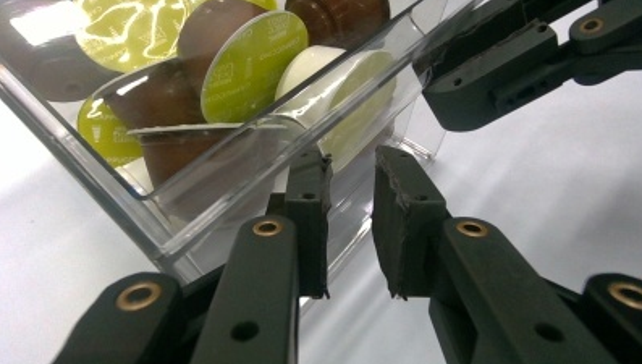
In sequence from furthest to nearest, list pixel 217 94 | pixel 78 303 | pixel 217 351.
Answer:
pixel 78 303
pixel 217 94
pixel 217 351

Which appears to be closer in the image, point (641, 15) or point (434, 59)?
point (641, 15)

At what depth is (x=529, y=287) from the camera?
2.17 inches

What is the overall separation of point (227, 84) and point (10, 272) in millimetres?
158

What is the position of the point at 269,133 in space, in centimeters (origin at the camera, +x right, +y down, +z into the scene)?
(-1.4, -1.4, 9.8)

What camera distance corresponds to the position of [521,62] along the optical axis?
10.2 cm

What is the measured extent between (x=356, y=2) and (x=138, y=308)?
145 mm

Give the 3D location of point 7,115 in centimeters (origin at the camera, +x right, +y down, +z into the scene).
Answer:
(-21.8, -4.6, 24.5)

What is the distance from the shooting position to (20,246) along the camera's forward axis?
7.35 inches

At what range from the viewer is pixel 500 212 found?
19.9cm

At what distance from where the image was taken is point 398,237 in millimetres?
80

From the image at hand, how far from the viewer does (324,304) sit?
0.551 feet

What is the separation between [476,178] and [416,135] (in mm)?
45

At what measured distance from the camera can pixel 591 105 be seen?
0.835ft

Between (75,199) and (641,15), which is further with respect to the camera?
(75,199)

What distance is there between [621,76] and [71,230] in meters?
0.403

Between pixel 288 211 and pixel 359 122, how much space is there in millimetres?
58

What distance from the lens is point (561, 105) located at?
255 millimetres

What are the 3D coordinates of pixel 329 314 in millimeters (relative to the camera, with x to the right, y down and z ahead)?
(4, 63, 165)

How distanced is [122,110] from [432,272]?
0.343 ft

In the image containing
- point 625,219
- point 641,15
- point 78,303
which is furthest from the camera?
point 625,219

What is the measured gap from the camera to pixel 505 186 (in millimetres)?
210

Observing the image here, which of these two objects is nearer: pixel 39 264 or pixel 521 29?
pixel 521 29
